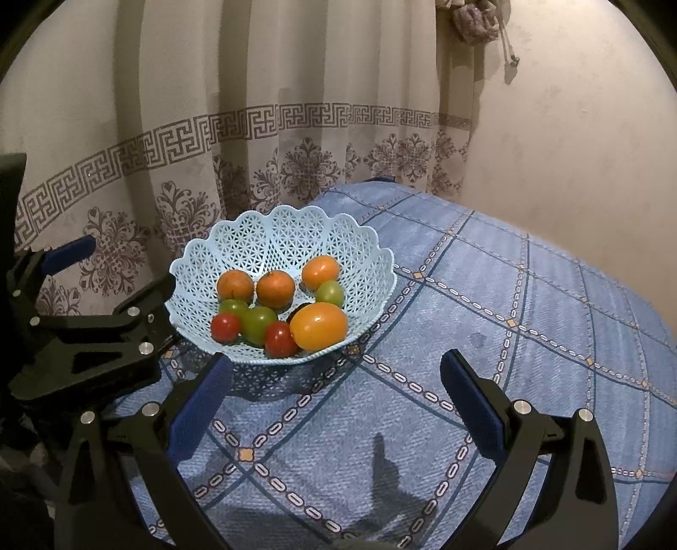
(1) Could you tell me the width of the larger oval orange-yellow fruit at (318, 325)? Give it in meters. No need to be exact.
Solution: about 0.04 meters
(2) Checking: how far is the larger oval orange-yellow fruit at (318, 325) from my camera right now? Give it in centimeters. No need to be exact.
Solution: about 18 centimeters
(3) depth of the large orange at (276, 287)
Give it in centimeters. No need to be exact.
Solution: about 24 centimeters
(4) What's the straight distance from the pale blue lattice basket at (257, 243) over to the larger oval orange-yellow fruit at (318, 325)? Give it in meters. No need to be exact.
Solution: about 0.17 meters
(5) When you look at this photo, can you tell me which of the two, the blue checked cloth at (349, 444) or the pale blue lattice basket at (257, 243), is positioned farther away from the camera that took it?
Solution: the pale blue lattice basket
